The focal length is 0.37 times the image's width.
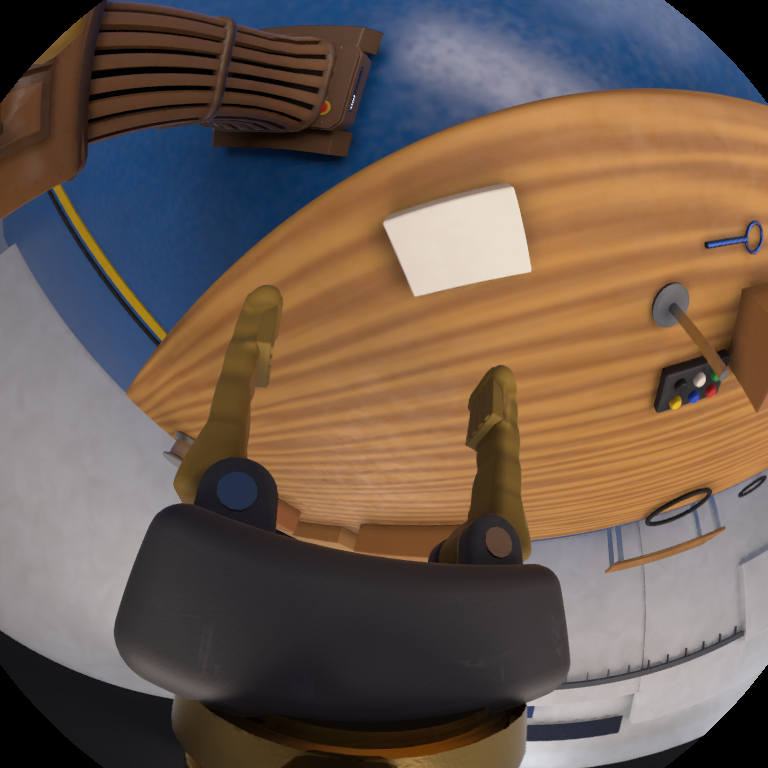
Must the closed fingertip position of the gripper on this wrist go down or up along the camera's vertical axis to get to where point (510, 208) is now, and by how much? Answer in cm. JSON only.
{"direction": "up", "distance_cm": 14.1}

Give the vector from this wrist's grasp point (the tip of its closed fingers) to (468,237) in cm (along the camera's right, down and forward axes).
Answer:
(7.9, -12.1, 10.4)

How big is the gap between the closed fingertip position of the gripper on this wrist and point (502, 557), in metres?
0.102

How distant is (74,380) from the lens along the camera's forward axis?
6.586 ft

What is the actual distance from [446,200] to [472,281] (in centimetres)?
8.7

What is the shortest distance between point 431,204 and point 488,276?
91 millimetres

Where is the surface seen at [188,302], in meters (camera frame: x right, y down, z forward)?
(-1.163, -0.485, 1.383)

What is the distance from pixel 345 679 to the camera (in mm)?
24

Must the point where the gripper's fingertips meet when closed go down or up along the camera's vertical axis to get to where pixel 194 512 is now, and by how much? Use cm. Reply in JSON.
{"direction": "down", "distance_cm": 3.8}

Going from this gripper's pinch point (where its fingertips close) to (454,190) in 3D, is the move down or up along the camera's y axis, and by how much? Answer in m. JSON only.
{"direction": "up", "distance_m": 0.176}

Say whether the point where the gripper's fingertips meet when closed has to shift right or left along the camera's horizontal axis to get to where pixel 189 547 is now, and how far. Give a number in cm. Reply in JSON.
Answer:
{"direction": "left", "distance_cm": 2.9}

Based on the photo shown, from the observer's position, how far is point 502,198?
0.203m

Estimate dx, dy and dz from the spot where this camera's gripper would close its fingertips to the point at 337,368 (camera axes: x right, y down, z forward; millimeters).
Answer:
(-75, -8, 321)

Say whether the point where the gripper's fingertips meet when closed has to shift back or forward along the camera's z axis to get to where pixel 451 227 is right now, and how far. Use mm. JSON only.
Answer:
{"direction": "forward", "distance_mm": 100}

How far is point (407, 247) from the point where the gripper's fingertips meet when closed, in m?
0.172

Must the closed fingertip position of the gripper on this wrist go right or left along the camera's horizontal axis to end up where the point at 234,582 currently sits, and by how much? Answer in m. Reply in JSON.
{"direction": "left", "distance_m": 0.022}

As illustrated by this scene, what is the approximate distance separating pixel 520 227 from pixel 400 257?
4.83 inches

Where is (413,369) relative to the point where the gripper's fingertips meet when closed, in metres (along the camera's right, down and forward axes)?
(0.043, -0.004, 0.290)

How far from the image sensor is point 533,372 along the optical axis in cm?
37.9

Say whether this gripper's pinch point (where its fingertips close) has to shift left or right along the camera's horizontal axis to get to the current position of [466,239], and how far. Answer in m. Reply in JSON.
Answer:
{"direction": "right", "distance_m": 0.078}
